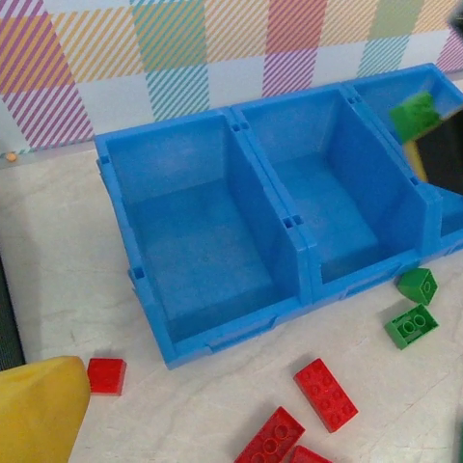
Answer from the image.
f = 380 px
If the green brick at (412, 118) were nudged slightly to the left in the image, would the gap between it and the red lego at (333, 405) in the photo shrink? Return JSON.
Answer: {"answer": "yes"}
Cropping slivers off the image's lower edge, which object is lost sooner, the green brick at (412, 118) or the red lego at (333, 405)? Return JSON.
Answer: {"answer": "the red lego"}
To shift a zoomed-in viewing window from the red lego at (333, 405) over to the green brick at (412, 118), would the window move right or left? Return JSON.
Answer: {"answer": "right"}
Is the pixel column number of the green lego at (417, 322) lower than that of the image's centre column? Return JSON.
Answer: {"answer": "no"}
